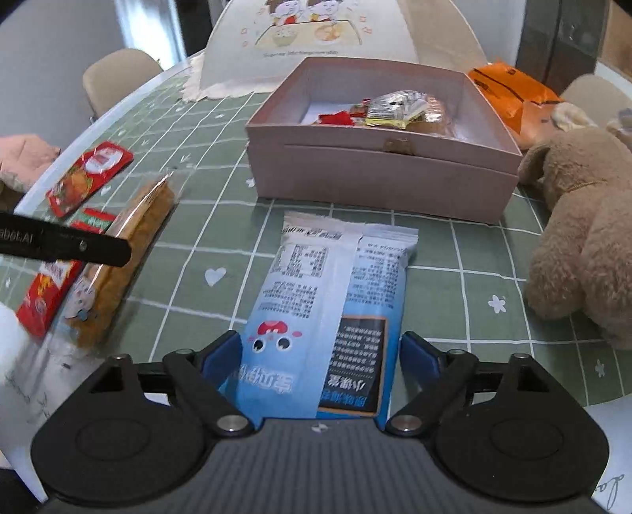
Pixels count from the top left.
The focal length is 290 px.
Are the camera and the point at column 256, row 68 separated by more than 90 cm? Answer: No
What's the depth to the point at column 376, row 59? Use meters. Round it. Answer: It's about 0.28 m away.
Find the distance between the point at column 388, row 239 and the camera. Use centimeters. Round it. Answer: Roughly 18 cm.
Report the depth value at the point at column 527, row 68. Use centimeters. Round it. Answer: The point at column 527, row 68 sits about 115 cm away.
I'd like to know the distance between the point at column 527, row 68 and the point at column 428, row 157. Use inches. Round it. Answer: Around 75 in.
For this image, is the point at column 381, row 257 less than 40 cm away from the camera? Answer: Yes
